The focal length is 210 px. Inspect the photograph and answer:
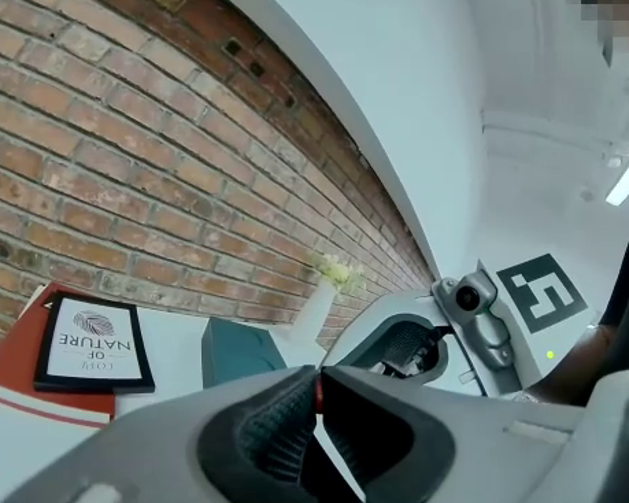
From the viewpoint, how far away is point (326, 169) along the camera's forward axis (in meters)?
0.650

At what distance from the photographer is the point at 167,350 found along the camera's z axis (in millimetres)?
328

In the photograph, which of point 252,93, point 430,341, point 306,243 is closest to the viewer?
point 430,341

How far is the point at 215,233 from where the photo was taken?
48.0 centimetres

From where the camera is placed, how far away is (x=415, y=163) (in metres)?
0.756

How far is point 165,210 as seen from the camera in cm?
38.4

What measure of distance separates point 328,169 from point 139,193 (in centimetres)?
52.8

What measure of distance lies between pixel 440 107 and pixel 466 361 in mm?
1100

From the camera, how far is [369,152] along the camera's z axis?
0.650 m

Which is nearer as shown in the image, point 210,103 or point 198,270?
point 210,103

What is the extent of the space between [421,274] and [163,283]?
195.2 cm

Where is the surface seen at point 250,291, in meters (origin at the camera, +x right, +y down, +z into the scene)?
(-0.195, 0.119, 0.602)

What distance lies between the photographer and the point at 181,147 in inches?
14.42

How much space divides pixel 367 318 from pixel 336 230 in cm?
64.7

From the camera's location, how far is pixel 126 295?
1.196 ft

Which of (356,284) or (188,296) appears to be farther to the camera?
(356,284)

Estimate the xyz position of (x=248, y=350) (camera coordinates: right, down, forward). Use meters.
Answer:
(-0.130, 0.193, 0.368)

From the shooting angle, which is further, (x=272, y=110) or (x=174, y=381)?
(x=272, y=110)

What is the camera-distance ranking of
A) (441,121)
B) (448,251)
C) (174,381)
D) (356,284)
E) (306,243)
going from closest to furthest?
1. (174,381)
2. (356,284)
3. (306,243)
4. (441,121)
5. (448,251)

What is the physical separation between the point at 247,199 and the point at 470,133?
165.4 cm

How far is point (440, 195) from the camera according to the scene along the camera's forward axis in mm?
1068

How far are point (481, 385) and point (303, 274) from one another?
2.155ft

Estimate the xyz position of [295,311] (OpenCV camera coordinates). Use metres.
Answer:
(-0.074, 0.232, 0.772)
